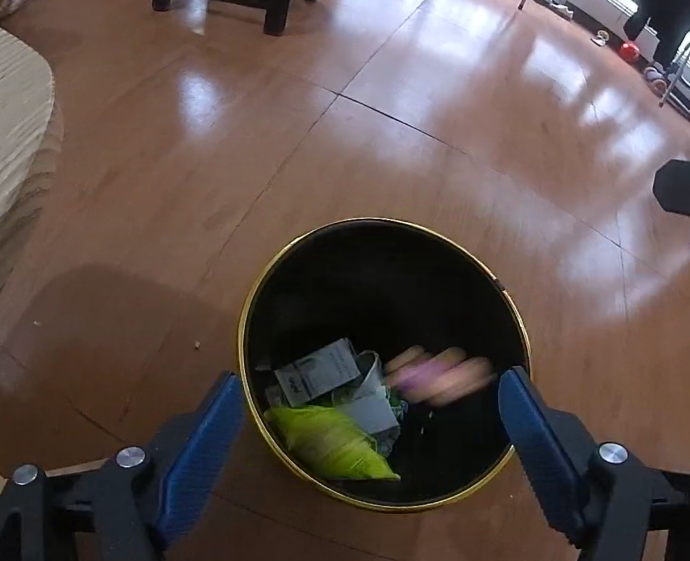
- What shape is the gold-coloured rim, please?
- Round, like a circle.
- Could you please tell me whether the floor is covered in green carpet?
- No, it isn't.
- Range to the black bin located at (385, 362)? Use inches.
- roughly 20.1 in
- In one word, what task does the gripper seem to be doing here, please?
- Disposal
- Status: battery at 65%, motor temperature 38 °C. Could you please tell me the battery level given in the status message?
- The battery level is 65%.
